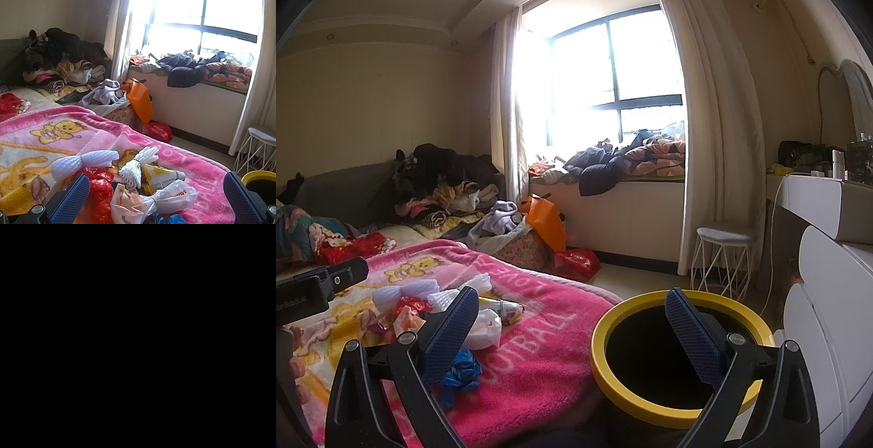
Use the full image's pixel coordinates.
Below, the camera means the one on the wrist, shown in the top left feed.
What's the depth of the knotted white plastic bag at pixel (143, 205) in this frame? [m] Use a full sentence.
In camera coordinates, the knotted white plastic bag at pixel (143, 205) has a depth of 0.22 m.
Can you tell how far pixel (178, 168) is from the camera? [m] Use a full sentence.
In this image, the depth of pixel (178, 168) is roughly 0.43 m.
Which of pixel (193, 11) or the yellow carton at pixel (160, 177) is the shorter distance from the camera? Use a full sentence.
Comparing pixel (193, 11) with the yellow carton at pixel (160, 177), the nearer to the camera is the yellow carton at pixel (160, 177).
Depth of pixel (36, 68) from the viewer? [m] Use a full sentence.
Seen from the camera, pixel (36, 68) lies at a depth of 1.40 m.
